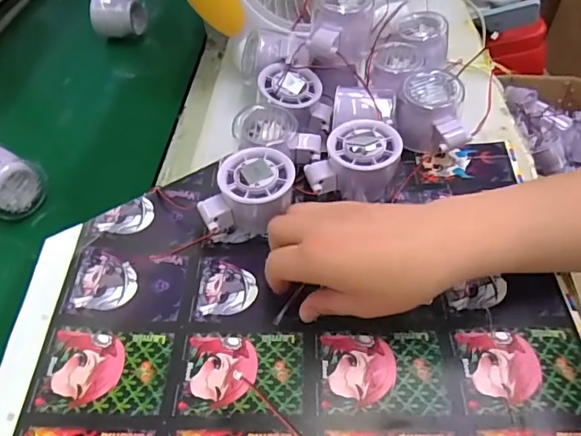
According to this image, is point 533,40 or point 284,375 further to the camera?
point 533,40

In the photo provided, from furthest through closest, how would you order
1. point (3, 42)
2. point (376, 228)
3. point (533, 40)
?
1. point (533, 40)
2. point (3, 42)
3. point (376, 228)

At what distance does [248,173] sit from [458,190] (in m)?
0.185

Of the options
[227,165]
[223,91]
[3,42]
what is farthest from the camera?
[3,42]

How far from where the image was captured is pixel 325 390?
311 mm

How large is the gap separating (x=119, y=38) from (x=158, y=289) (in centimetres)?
41.4

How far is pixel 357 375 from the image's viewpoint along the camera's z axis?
1.038ft

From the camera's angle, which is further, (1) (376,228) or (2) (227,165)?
(2) (227,165)

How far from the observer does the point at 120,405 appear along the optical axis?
1.027ft

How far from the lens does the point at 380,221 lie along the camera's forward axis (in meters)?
0.287

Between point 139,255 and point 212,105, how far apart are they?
0.674 feet

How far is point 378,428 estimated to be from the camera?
0.296 m

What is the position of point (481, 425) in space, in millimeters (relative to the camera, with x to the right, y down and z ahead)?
(116, 126, 293)

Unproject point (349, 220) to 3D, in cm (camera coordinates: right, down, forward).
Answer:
(3.6, 0.2, 29.5)

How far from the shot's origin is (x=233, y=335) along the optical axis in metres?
0.342

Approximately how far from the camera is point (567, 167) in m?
0.834

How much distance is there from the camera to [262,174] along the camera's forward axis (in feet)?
1.209

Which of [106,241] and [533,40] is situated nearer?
[106,241]

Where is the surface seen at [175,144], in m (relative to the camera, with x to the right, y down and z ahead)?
(-0.119, -0.076, 0.496)

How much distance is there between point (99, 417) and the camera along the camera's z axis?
1.011 feet

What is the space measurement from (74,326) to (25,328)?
1.27 inches

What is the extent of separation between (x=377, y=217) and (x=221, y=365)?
0.481 feet

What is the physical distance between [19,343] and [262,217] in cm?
19.1
